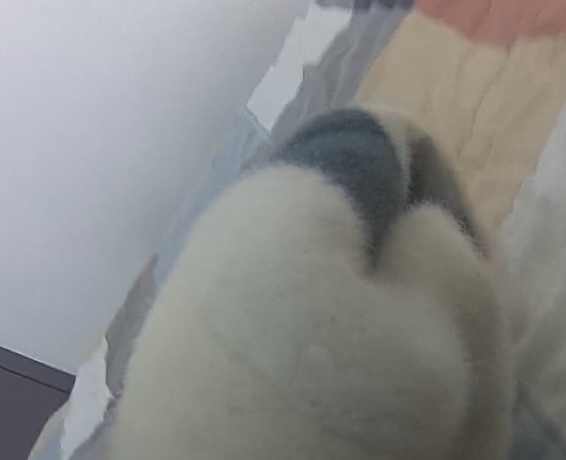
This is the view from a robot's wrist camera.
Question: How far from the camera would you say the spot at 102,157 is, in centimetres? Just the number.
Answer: 125.8

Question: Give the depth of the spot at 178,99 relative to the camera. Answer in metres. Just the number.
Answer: 1.254

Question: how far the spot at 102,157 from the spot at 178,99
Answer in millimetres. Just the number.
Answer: 220

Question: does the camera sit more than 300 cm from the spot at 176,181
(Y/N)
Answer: N

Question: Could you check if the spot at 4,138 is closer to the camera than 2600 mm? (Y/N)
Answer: Y

